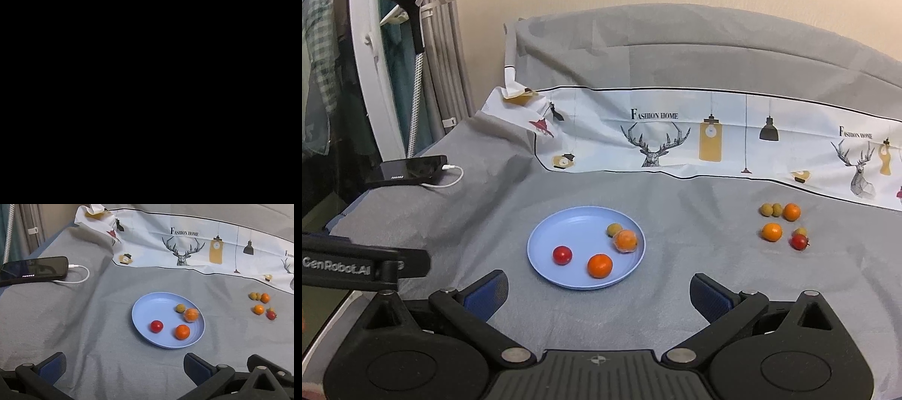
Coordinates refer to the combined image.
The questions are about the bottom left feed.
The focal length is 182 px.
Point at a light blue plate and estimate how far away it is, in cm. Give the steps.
Pixel: (145, 306)
Opposite edges: (132, 308), (203, 332)
Apparent size = √((203 - 132)² + (332 - 308)²) = 75 px
Actual size ≈ 19.4 cm
Depth = focal length × actual size / apparent size = 182 × 19.4 / 75 = 47.1 cm
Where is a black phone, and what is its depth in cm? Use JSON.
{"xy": [32, 271], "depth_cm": 33.1}
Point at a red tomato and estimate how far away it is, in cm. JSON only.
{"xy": [157, 326], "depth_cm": 43.1}
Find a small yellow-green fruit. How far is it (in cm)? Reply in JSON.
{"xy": [180, 308], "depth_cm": 48.8}
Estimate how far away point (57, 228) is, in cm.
93.7
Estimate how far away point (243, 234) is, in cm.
61.4
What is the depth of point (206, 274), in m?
0.619
